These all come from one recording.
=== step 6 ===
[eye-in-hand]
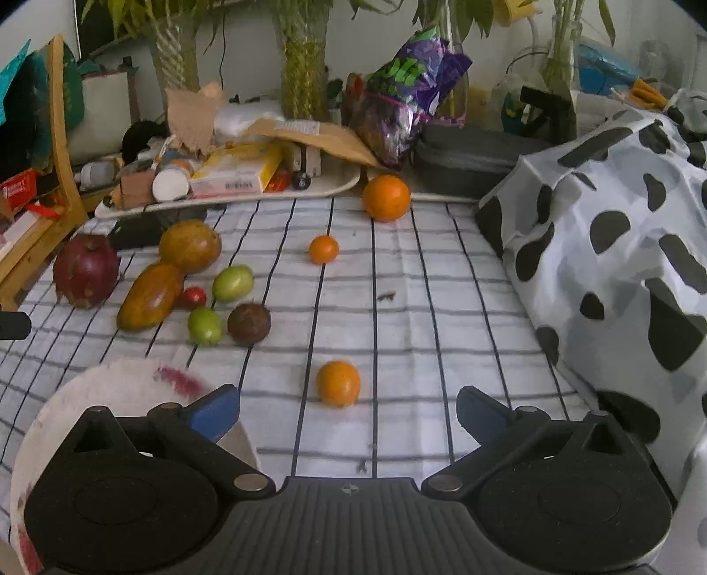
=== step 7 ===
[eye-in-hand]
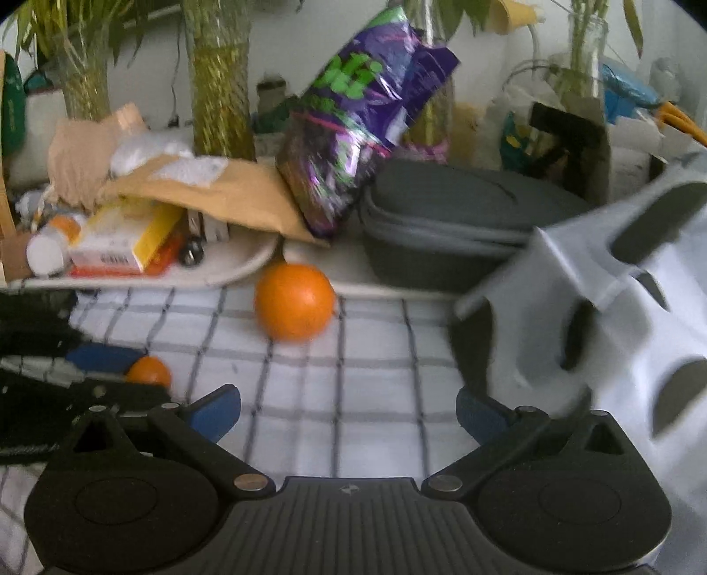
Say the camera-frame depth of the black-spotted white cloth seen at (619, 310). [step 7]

0.121 meters

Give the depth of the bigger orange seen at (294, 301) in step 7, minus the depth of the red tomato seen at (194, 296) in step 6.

-0.071 meters

